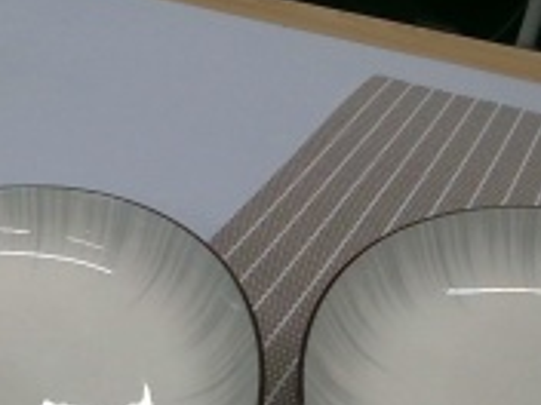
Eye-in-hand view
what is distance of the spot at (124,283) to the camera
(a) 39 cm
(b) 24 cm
(b)
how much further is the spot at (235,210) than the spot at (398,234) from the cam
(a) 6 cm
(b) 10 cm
(a)
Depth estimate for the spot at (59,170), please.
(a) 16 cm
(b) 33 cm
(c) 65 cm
(b)
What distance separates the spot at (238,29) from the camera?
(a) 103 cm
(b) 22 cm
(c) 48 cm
(c)
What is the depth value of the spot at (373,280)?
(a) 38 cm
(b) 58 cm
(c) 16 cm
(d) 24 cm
(d)
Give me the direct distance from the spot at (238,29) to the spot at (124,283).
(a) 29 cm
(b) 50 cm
(a)
